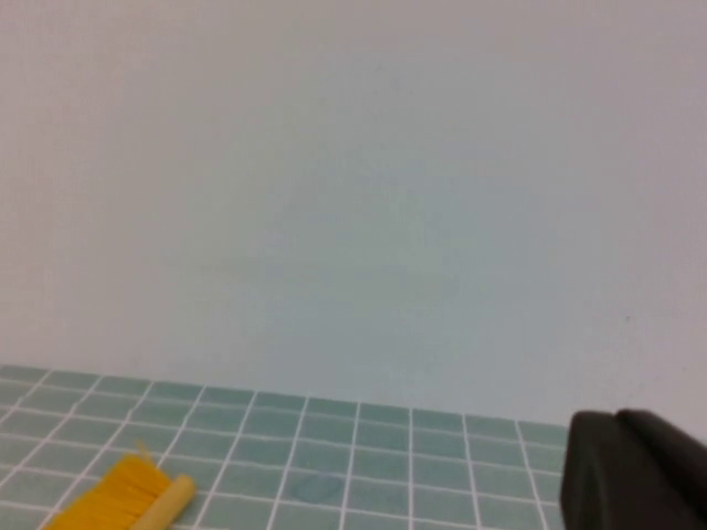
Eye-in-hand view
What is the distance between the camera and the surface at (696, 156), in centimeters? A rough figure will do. The camera is 49 centimeters from the surface at (696, 156).
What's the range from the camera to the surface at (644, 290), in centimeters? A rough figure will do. Maybe 54 centimeters.
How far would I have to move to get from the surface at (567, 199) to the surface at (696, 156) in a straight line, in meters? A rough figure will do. Close to 0.09 meters.
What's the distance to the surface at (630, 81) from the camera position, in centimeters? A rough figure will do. Estimated at 48 centimeters.
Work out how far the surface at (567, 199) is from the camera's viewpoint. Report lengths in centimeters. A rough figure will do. I'd estimate 51 centimeters.
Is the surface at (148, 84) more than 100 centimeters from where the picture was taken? No.
